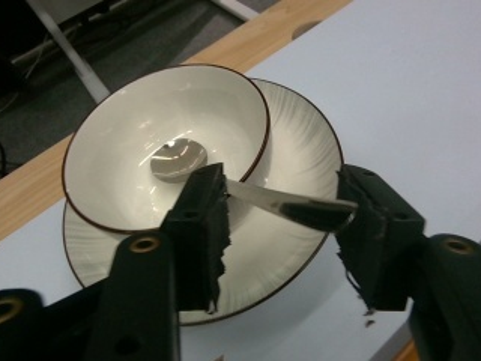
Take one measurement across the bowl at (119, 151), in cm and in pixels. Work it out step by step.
True span ≈ 11.4 cm
Edges: (67, 195), (260, 94)
Span in pixels = √((260 − 67)² + (195 − 94)²) = 218 px
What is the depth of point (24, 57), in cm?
171.2
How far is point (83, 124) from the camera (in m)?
0.191
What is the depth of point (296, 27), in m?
0.362
